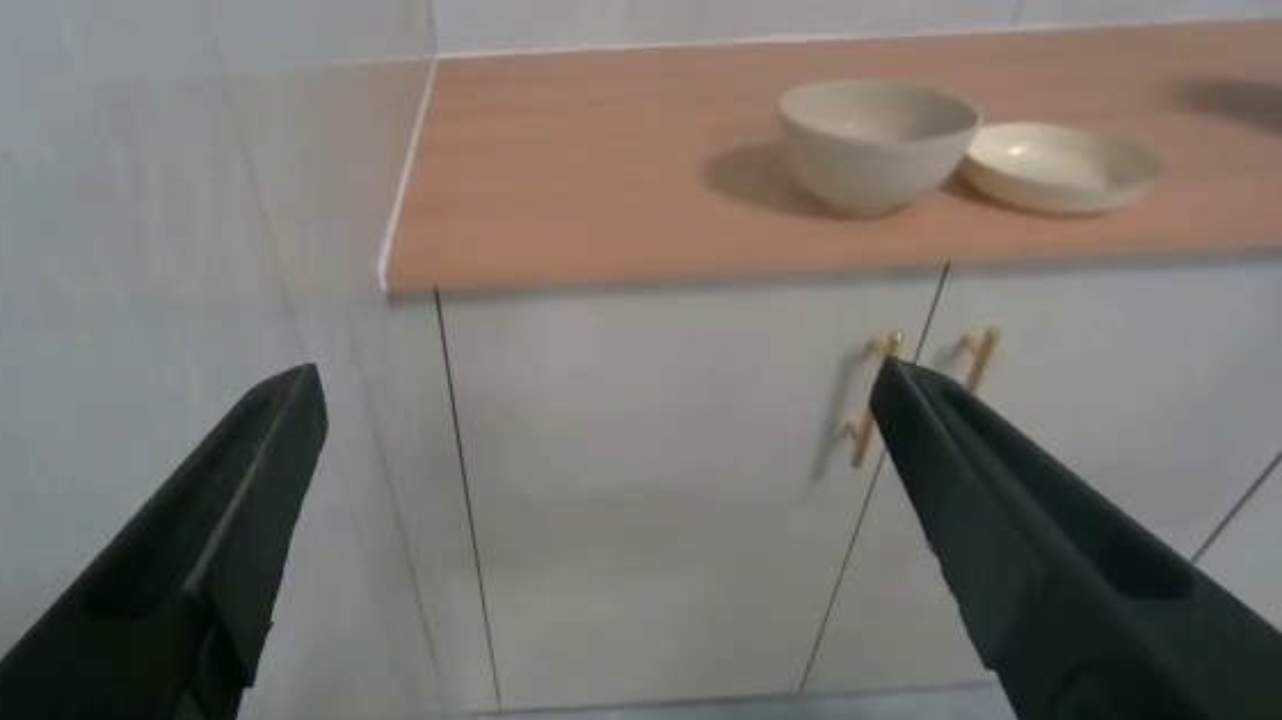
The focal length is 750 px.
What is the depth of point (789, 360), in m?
0.603
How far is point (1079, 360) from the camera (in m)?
0.625
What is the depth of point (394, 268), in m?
0.510
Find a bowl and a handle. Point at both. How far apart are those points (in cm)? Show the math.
Bowl: at (848, 163), depth ≈ 52.4 cm
Handle: at (979, 344), depth ≈ 60.8 cm
Gap across the image ≈ 18.5 cm
Depth gap = 60.8 - 52.4 = 8.4 cm
Total distance = √(gap across the image² + depth gap²) = √(18.5² + 8.4²) = 20.3 cm
